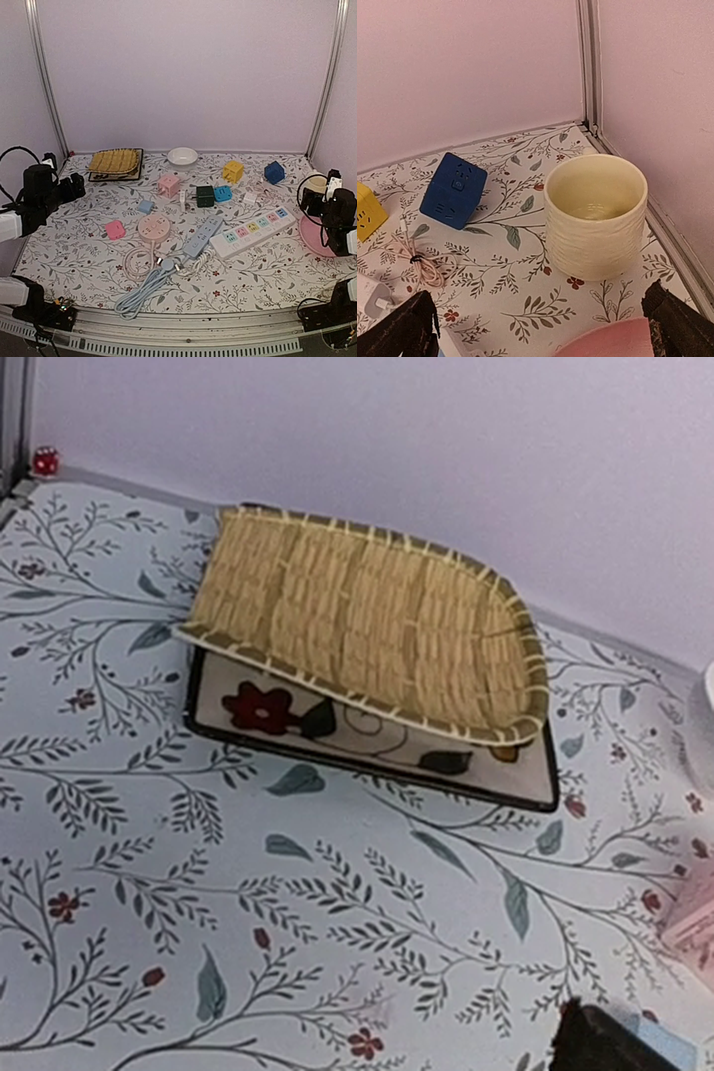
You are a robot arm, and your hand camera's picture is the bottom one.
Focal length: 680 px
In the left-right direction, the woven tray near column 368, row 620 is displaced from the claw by 0.057 m to the right.
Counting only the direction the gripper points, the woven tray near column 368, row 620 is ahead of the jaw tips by 0.330 m.
